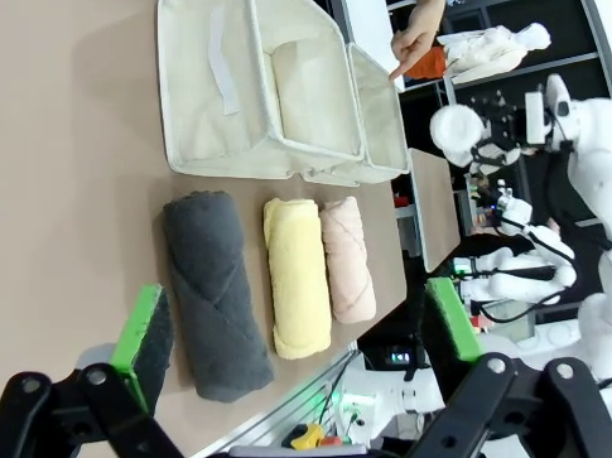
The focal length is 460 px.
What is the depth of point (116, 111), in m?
0.429
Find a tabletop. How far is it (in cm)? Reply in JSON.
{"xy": [28, 173], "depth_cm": 32.7}
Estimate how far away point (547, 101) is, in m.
0.660
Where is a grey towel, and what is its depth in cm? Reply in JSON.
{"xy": [213, 298], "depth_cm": 41.5}
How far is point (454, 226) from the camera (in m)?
2.797
